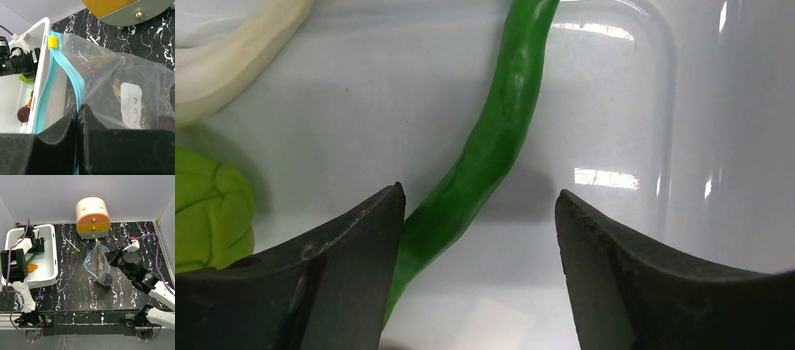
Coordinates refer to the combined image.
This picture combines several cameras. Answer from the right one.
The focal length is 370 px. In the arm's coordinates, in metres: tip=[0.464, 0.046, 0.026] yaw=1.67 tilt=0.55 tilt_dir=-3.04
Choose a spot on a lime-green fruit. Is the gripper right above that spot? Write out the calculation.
Lime-green fruit: pixel (183, 205)
Going straight down, the gripper lands at: (477, 196)
Error right in the picture ~ -0.092 m
Error up in the picture ~ 0.013 m (as if seen from straight overhead; perspective puts the point's pixel below the landing spot)
Picture right, in the arm's axes = (cos(yaw), sin(yaw)) = (cos(1.67), sin(1.67)) = (-0.099, 0.995)
Picture up, in the arm's axes = (-sin(yaw), cos(yaw)) = (-0.995, -0.099)
Move = error right * picture right + error up * picture up = -0.092 * (-0.099, 0.995) + 0.013 * (-0.995, -0.099) = (-0.004, -0.093) m
New position = tip + move = (0.464, 0.046) + (-0.004, -0.093) = (0.460, -0.047) m
Distance to move = sqrt((-0.004)**2 + (-0.093)**2) = 0.093 m
Lined up (within 0.02 m)? 0.093 >= 0.02, so no
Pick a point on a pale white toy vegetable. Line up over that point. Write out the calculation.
Pale white toy vegetable: pixel (225, 46)
Going straight down, the gripper lands at: (477, 196)
Error right in the picture ~ -0.088 m
Error up in the picture ~ 0.060 m
Picture right, in the arm's axes = (cos(yaw), sin(yaw)) = (cos(1.67), sin(1.67)) = (-0.099, 0.995)
Picture up, in the arm's axes = (-sin(yaw), cos(yaw)) = (-0.995, -0.099)
Move = error right * picture right + error up * picture up = -0.088 * (-0.099, 0.995) + 0.060 * (-0.995, -0.099) = (-0.051, -0.093) m
New position = tip + move = (0.464, 0.046) + (-0.051, -0.093) = (0.413, -0.047) m
Distance to move = sqrt((-0.051)**2 + (-0.093)**2) = 0.106 m
Lined up already (within 0.02 m)? 0.106 >= 0.02, so no
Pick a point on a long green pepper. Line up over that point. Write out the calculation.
Long green pepper: pixel (502, 112)
Going straight down, the gripper lands at: (477, 196)
Error right in the picture ~ 0.009 m
Error up in the picture ~ 0.037 m
Picture right, in the arm's axes = (cos(yaw), sin(yaw)) = (cos(1.67), sin(1.67)) = (-0.099, 0.995)
Picture up, in the arm's axes = (-sin(yaw), cos(yaw)) = (-0.995, -0.099)
Move = error right * picture right + error up * picture up = 0.009 * (-0.099, 0.995) + 0.037 * (-0.995, -0.099) = (-0.038, 0.005) m
New position = tip + move = (0.464, 0.046) + (-0.038, 0.005) = (0.426, 0.051) m
Distance to move = sqrt((-0.038)**2 + 0.005**2) = 0.038 m
Lined up already (within 0.02 m)? 0.038 >= 0.02, so no
